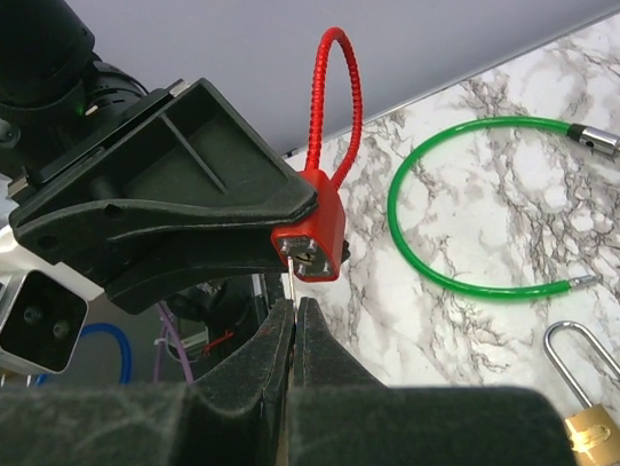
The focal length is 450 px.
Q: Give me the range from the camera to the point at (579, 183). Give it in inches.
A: 20.3 in
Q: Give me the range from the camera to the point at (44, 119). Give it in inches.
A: 9.3 in
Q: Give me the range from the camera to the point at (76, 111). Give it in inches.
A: 9.4 in
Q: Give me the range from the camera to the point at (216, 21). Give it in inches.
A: 23.5 in
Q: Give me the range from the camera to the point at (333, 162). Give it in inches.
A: 27.1 in
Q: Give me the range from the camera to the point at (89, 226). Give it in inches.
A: 7.1 in
